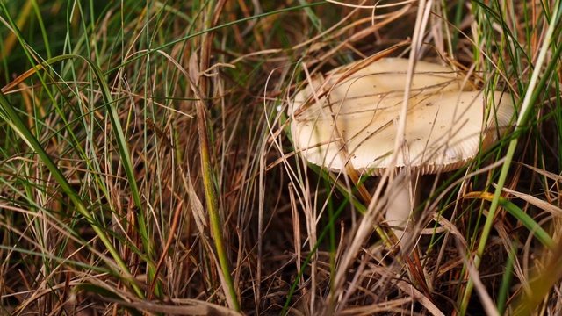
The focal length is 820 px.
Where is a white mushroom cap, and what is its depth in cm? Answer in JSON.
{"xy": [378, 118], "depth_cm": 28.6}
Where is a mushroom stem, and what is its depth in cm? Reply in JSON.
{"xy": [401, 209], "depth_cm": 31.0}
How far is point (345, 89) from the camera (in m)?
0.307
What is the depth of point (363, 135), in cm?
27.8
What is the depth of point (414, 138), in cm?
27.2
